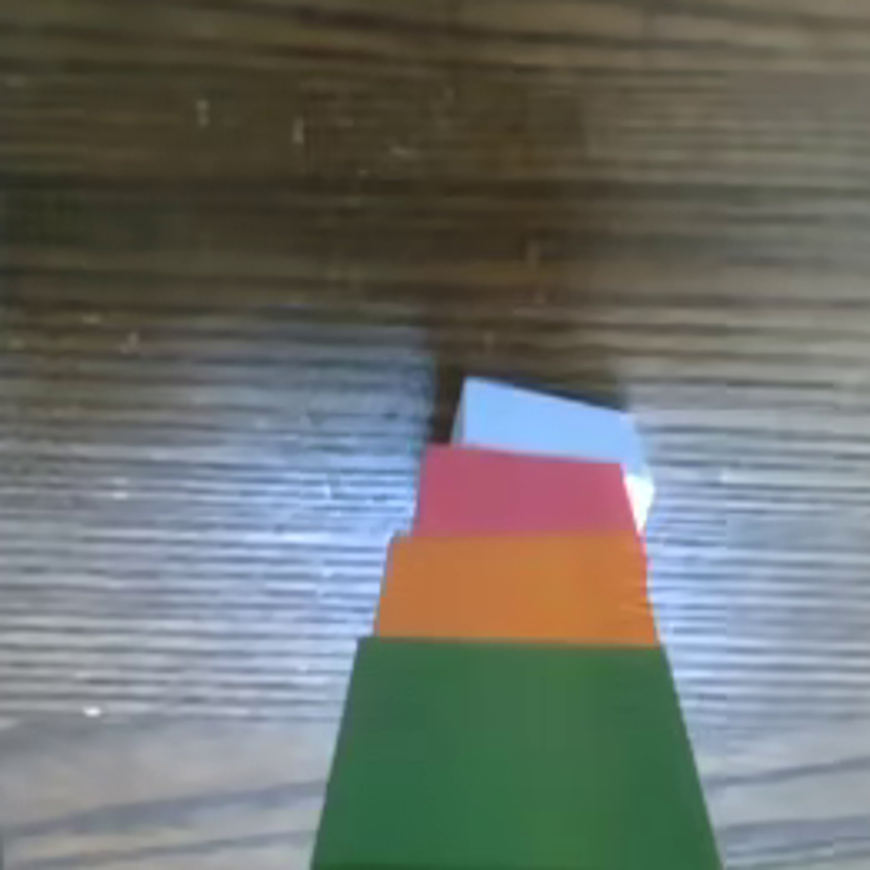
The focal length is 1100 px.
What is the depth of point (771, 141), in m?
0.15
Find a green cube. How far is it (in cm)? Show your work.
Pixel: (518, 858)
Edges: (315, 858), (718, 858)
Size in pixels = 718 - 315 = 403 px
True size: about 2.6 cm
Depth = focal length * true size / size in pixels = 1100 * 2.6 / 403 = 7.1 cm
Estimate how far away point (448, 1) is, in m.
0.14
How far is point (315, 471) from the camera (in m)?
0.17
